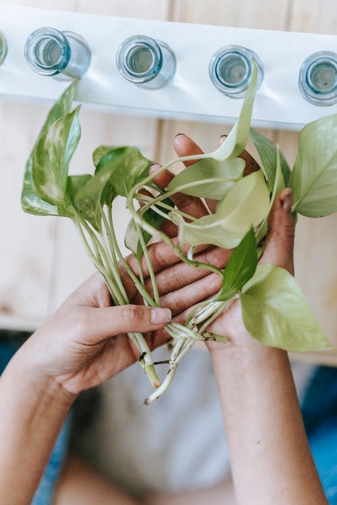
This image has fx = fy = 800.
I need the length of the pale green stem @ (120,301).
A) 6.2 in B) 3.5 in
A
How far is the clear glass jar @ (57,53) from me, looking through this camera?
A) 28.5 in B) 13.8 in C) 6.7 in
A
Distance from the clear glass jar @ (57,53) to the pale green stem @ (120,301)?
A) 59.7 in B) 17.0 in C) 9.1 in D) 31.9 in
C
